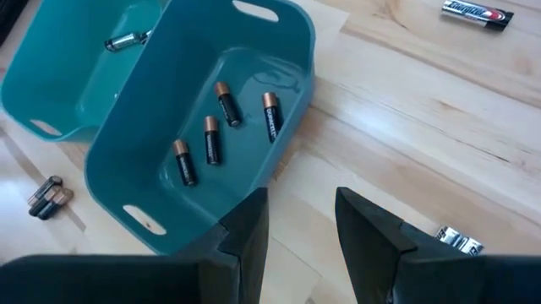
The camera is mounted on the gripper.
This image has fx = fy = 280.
Is it left or right that the silvery battery at x=448, y=235 needs to move in order to be horizontally centred in the image?
Left
Moving the silvery battery at x=448, y=235 horizontally to reach the dark battery at x=211, y=122: right or left?
Left
Toward which side of the image, left or right, must the copper-tipped battery at x=184, y=163 move to be horizontally centred?
Right
